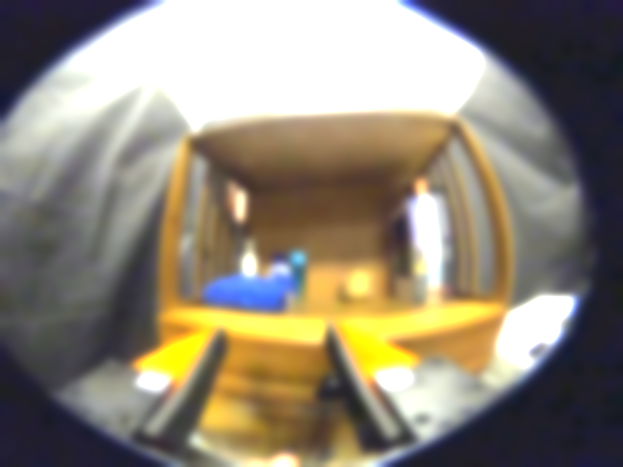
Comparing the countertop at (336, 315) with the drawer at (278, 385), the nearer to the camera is the drawer.
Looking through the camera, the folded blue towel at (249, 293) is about 0.37 m away.
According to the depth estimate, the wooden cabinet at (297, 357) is 0.22 m from the camera.
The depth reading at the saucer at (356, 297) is 0.49 m.
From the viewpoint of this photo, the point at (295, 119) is 0.35 m away.
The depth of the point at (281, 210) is 0.70 m.
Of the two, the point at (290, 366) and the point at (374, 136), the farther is the point at (374, 136).
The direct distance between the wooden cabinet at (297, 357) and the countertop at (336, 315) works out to 0.14 m.
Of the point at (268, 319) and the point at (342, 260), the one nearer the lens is the point at (268, 319).
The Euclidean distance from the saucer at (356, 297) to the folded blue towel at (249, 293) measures 0.26 m.
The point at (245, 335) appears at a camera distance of 0.23 m.
